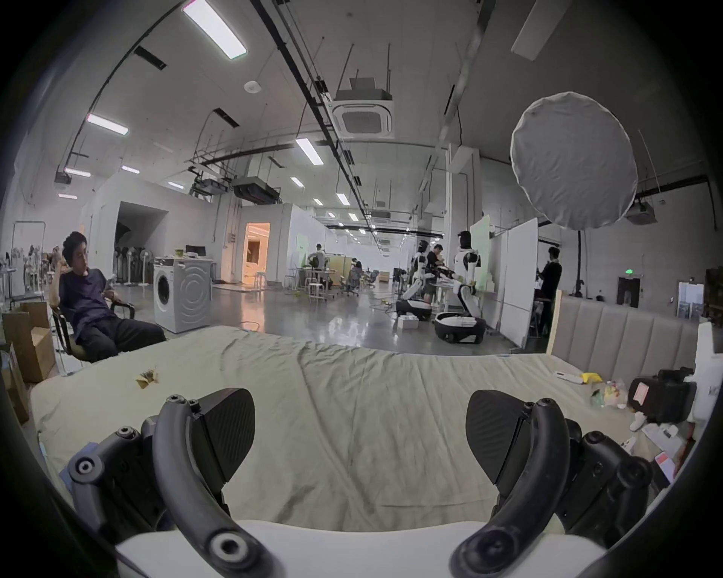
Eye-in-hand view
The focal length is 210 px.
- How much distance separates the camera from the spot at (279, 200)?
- Approximately 6.726 m.
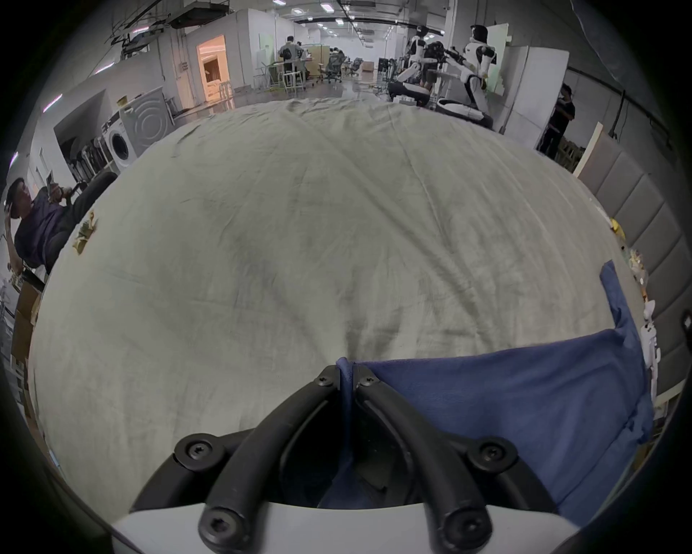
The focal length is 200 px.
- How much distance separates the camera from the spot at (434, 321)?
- Approximately 0.136 m.
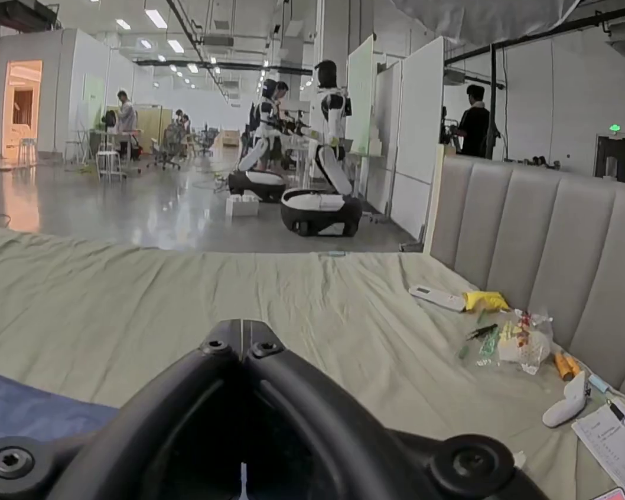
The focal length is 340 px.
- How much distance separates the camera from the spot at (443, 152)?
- Approximately 1.056 m.
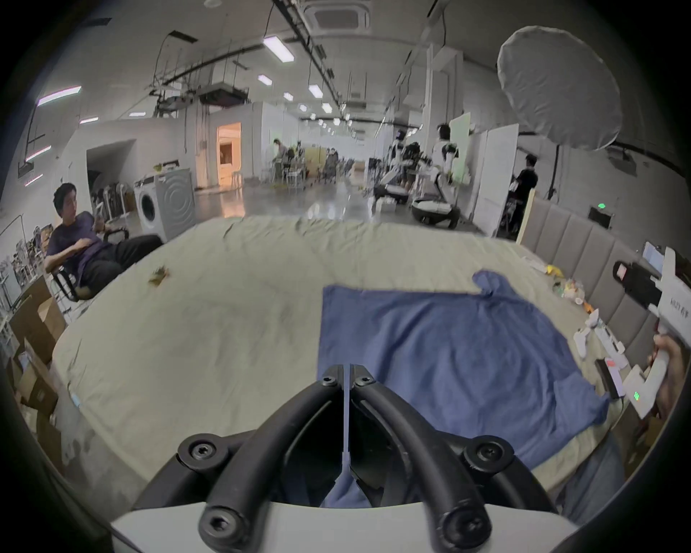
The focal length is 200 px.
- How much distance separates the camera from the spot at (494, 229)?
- Approximately 2.376 m.
